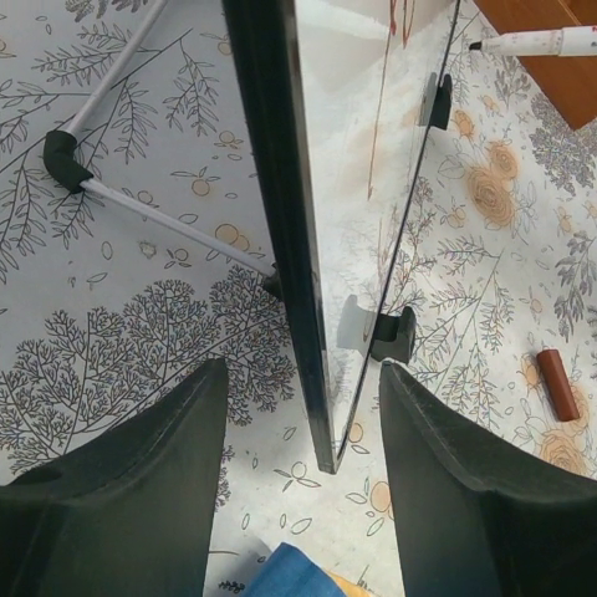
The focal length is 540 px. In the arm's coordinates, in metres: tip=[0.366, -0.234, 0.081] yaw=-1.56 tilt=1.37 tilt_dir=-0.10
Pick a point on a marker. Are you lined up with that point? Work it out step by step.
Marker: at (569, 40)
Going straight down, the gripper lands at: (305, 371)
Error right in the picture ≈ 0.080 m
Error up in the picture ≈ 0.127 m
Picture right, in the arm's axes = (cos(yaw), sin(yaw)) = (cos(-1.56), sin(-1.56)) = (0.011, -1.000)
Picture up, in the arm's axes = (-sin(yaw), cos(yaw)) = (1.000, 0.011)
Move = error right × picture right + error up × picture up = 0.080 × (0.011, -1.000) + 0.127 × (1.000, 0.011) = (0.128, -0.079) m
Goal = tip + move = (0.366, -0.234) + (0.128, -0.079) = (0.494, -0.313) m
Length of the move = √(0.128² + (-0.079)²) = 0.150 m
Lined up (within 0.02 m)? 0.150 ≥ 0.02, so no
